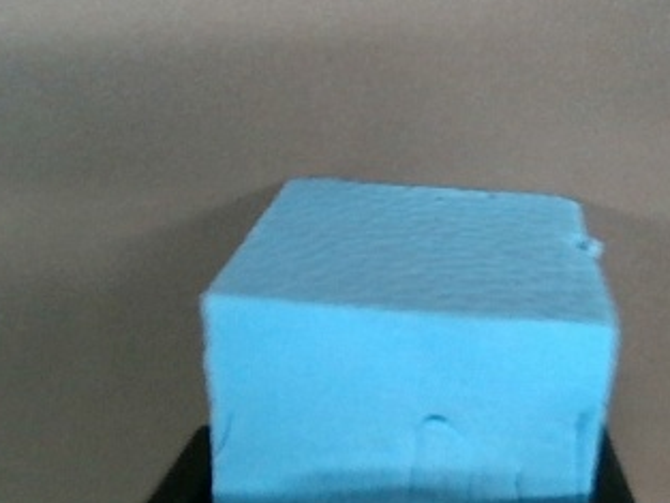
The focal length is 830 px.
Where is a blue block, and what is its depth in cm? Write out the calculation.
Pixel: (412, 343)
Opposite edges: (212, 410), (599, 433)
Span in pixels = √((599 − 212)² + (433 − 410)²) = 388 px
Actual span ≈ 5.7 cm
Depth = focal length × actual span ÷ span in pixels = 830 × 5.7 ÷ 388 = 12.2 cm
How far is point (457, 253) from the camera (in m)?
0.136
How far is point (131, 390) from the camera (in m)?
0.180
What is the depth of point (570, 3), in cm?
15.7
